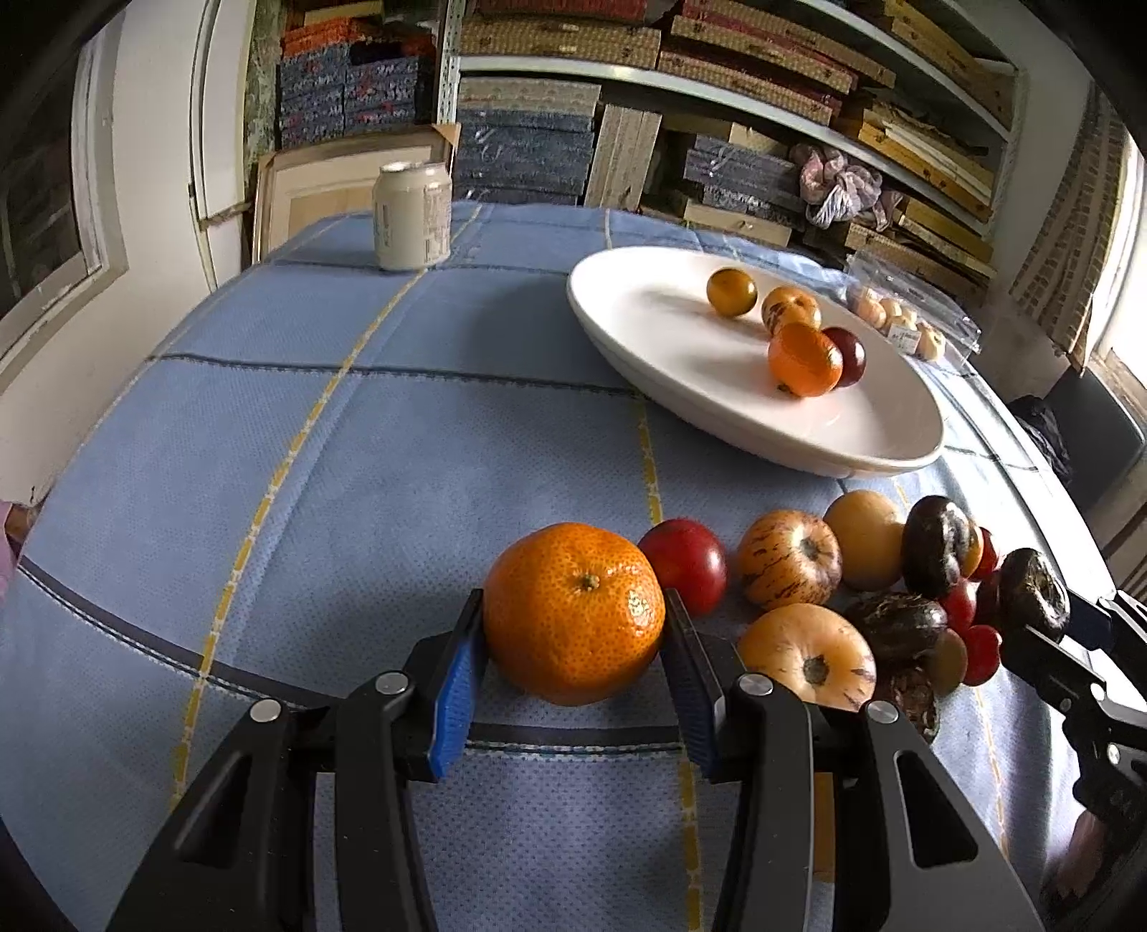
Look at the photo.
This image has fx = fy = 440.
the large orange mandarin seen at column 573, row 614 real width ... 4.4 centimeters.
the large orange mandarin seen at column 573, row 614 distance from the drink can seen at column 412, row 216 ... 31.9 centimeters.
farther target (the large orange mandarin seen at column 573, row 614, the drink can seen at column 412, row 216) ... The drink can.
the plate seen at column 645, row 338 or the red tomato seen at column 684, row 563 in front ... The red tomato.
